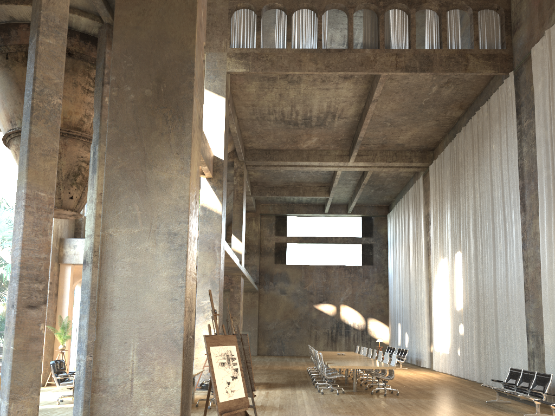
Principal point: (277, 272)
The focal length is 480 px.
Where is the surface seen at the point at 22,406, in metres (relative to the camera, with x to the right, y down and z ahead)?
(-2.68, 1.41, 5.01)

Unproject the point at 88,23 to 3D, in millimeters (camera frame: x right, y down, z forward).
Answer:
(-2976, -3911, 7483)

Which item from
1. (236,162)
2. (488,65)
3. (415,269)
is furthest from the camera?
(415,269)

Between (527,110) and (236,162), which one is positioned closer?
(527,110)

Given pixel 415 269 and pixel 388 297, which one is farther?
pixel 388 297

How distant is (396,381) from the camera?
15433 mm

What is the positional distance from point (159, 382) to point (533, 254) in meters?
10.2

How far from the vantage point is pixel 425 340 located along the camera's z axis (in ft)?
68.2

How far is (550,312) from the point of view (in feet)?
35.4

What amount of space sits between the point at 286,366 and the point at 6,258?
16985 millimetres

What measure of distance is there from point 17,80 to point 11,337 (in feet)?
16.3

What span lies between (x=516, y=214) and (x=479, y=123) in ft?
13.3

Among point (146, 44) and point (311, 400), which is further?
point (311, 400)

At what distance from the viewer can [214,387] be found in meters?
5.56

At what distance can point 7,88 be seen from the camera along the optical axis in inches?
311

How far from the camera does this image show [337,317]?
29185mm

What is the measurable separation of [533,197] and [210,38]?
9753 millimetres

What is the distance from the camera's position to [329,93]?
1572 centimetres

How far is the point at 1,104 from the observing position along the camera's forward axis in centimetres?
807

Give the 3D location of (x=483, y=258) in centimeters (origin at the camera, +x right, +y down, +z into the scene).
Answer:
(637, -44, 1474)

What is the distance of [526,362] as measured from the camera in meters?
12.0

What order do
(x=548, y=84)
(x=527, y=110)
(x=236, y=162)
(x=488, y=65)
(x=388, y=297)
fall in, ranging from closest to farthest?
1. (x=548, y=84)
2. (x=527, y=110)
3. (x=488, y=65)
4. (x=236, y=162)
5. (x=388, y=297)

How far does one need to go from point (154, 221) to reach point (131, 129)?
124 cm
